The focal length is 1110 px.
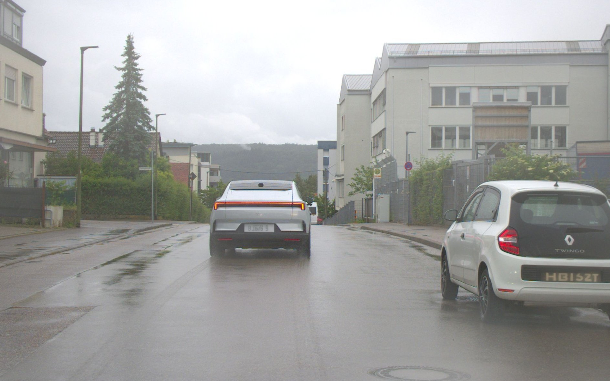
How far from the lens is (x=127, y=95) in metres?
67.7

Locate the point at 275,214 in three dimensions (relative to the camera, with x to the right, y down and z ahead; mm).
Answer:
(-533, 446, 20411)

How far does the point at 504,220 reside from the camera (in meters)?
12.0

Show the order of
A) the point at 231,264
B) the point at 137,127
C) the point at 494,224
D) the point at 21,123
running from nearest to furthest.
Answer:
1. the point at 494,224
2. the point at 231,264
3. the point at 21,123
4. the point at 137,127

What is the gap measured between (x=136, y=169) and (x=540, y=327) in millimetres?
54734

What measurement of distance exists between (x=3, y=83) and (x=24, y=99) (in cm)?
283

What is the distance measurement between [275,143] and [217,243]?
214cm

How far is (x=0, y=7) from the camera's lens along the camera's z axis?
41.1 meters

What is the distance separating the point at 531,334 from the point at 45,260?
11522mm

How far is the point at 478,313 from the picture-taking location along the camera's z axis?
11891 millimetres

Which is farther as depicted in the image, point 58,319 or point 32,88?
point 32,88

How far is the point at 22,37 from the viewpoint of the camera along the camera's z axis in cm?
4471

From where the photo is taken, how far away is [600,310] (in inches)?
456

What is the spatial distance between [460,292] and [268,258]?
6888 millimetres

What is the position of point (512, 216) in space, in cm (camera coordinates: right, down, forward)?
(222, 27, 1181)

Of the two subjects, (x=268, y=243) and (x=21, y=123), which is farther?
(x=21, y=123)

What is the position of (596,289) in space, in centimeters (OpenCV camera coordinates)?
(301, 101, 1143)

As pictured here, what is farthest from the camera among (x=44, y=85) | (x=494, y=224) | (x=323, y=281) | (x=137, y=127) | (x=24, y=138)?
(x=137, y=127)

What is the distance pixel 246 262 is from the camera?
20.4 metres

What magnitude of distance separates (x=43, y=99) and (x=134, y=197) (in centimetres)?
1707

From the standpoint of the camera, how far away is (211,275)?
16.7 metres

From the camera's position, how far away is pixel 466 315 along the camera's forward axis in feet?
39.1

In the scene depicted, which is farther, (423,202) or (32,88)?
(423,202)
